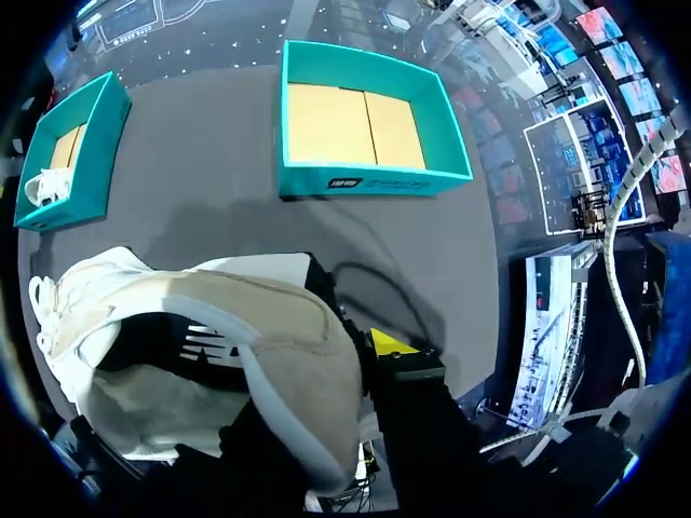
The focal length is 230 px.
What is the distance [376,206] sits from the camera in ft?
1.578

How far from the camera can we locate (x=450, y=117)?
1.381 ft

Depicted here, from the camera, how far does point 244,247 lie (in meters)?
0.383

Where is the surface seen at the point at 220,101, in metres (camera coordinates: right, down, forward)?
(-0.288, -0.326, 0.371)

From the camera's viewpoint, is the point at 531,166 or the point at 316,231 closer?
the point at 316,231

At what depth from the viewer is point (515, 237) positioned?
1.948 metres

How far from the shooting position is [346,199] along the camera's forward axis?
458mm

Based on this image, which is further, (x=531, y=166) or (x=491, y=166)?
(x=531, y=166)

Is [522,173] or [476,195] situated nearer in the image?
[476,195]

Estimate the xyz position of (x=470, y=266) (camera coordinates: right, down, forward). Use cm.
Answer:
(33.4, 4.9, 57.5)

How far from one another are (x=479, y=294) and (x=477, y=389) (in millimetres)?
1794

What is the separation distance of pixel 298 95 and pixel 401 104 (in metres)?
0.281

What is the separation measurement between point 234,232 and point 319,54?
40.1 centimetres

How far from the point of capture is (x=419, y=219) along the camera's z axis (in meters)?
0.519

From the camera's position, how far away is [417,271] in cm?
50.6

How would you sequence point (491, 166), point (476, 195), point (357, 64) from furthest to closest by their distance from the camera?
1. point (491, 166)
2. point (476, 195)
3. point (357, 64)

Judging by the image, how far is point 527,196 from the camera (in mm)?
2163

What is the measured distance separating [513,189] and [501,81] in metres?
2.388

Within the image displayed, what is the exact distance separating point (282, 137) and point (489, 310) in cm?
71.1

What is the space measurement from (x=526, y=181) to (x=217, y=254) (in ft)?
10.551

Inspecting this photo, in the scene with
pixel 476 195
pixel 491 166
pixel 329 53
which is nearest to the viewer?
pixel 329 53

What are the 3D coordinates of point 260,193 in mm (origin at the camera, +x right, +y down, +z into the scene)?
(-168, -103, 399)

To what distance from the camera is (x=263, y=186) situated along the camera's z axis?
0.402 metres
